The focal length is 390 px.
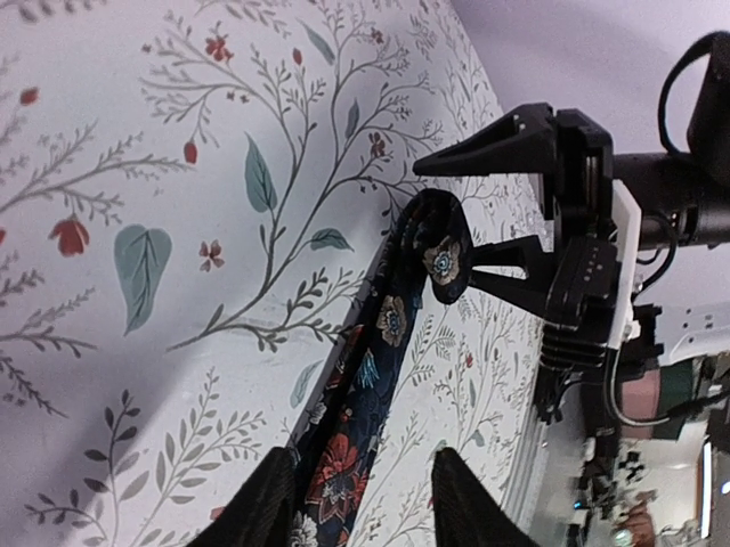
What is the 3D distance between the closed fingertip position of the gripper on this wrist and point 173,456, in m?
0.06

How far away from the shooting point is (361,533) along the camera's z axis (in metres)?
0.16

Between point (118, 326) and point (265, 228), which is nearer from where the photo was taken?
point (118, 326)

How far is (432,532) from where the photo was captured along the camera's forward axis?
21.3 centimetres

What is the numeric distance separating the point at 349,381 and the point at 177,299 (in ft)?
0.26

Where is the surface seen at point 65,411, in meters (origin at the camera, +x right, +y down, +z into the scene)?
(-0.083, 0.041, 0.082)

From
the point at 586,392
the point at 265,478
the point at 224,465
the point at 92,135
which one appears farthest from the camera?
the point at 586,392

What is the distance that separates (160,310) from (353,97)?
0.15 metres

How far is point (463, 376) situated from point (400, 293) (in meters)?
0.11

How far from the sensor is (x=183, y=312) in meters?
0.12

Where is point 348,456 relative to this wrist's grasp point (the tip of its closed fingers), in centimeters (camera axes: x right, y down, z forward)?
(-0.6, 2.5, 5.2)

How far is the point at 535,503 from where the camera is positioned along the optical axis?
15.54 inches

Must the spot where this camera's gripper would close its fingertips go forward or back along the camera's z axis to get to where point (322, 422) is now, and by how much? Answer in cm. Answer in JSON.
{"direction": "forward", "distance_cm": 5.5}

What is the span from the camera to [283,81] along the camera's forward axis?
0.16 m

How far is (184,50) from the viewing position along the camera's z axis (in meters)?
0.12

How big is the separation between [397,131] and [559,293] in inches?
6.17

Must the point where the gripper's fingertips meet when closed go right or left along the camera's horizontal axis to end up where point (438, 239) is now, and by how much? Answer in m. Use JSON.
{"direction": "right", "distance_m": 0.038}

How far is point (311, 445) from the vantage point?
14.3cm

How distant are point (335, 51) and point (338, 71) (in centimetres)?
1.4

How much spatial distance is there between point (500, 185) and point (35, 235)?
386 mm

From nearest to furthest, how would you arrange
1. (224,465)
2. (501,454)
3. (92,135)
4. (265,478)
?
(265,478) → (92,135) → (224,465) → (501,454)

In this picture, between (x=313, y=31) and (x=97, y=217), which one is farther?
(x=313, y=31)

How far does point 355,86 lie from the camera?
206mm

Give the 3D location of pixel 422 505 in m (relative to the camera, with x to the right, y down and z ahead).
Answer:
(0.038, 0.147, 0.208)

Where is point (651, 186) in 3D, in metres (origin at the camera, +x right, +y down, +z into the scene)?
(0.152, -0.043, 0.161)

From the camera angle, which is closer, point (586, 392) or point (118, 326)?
point (118, 326)

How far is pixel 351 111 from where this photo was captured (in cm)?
20.1
